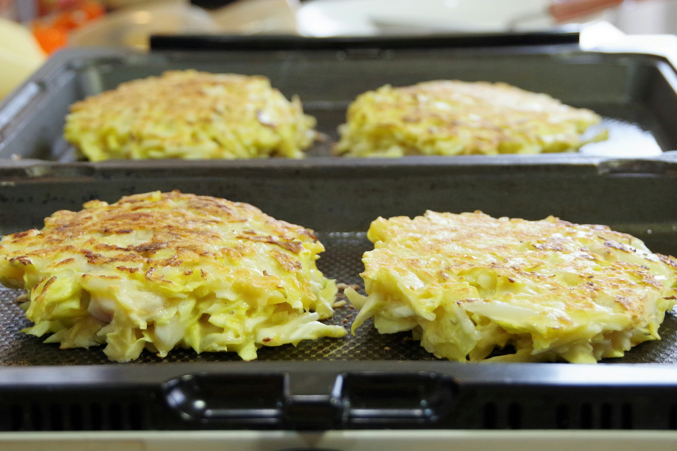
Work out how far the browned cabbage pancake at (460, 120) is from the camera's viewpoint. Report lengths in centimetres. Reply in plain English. About 51.1cm.
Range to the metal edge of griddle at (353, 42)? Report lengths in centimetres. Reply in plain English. Approximately 60.1cm.
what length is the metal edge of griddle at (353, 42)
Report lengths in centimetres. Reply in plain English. Looks like 25.6cm.
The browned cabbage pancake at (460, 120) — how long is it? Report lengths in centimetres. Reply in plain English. Around 13.4cm, longest side.
